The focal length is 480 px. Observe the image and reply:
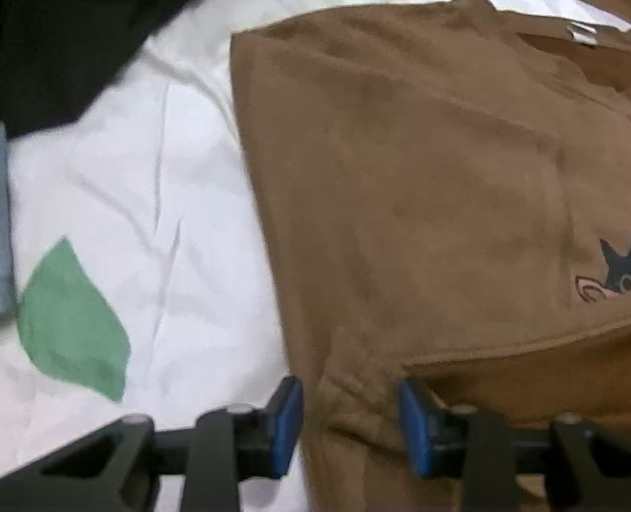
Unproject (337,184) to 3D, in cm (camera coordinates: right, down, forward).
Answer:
(1.0, -3.3, 21.7)

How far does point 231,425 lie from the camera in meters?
0.09

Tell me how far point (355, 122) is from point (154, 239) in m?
0.11

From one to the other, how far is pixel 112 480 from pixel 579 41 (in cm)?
37.1

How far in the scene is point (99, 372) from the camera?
175 mm

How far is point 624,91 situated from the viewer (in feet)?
0.89

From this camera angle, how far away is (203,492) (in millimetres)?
68

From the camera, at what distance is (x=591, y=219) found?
0.22 m

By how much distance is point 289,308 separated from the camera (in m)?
0.19

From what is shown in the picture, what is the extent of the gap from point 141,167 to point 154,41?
8.6cm

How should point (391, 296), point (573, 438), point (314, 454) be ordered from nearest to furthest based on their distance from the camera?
point (573, 438)
point (314, 454)
point (391, 296)

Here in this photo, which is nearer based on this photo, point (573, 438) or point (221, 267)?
point (573, 438)

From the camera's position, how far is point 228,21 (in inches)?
10.00

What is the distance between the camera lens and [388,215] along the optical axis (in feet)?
0.70

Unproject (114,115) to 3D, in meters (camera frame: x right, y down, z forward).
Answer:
(-0.109, -0.076, 0.236)

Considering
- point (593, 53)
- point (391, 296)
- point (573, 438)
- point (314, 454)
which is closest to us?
point (573, 438)

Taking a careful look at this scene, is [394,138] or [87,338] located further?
[394,138]

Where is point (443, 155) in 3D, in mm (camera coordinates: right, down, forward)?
(63, -51, 232)

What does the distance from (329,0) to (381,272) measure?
0.18m

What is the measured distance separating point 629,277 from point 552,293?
0.05 metres

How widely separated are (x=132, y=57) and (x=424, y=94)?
16.7cm

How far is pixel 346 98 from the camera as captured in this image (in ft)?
0.78
